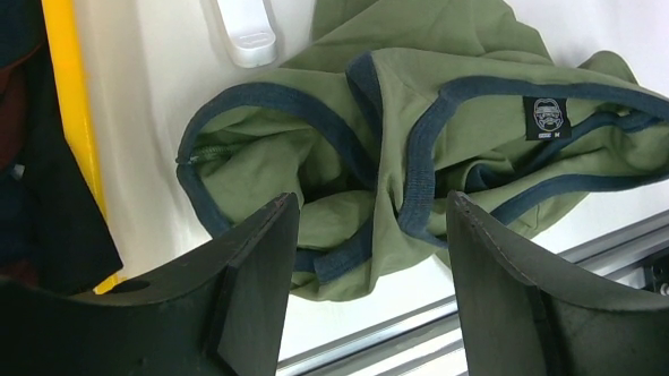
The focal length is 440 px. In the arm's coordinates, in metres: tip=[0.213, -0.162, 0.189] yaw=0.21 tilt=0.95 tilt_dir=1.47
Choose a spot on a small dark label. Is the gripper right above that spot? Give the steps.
Small dark label: pixel (547, 117)
Where the gripper would land: (289, 179)
Offset right in the picture ~ 0.190 m
Offset up in the picture ~ 0.042 m
Picture right, in the arm's axes = (cos(yaw), sin(yaw)) = (cos(0.21), sin(0.21)) = (0.978, 0.208)
Picture up, in the arm's axes = (-sin(yaw), cos(yaw)) = (-0.208, 0.978)
Move = offset right * picture right + offset up * picture up = 0.190 * (0.978, 0.208) + 0.042 * (-0.208, 0.978) = (0.177, 0.081) m
Goal = tip + move = (0.213, -0.162) + (0.177, 0.081) = (0.390, -0.081) m
Length of the move = sqrt(0.177**2 + 0.081**2) = 0.195 m
Lined up (within 0.02 m)? 0.195 >= 0.02, so no
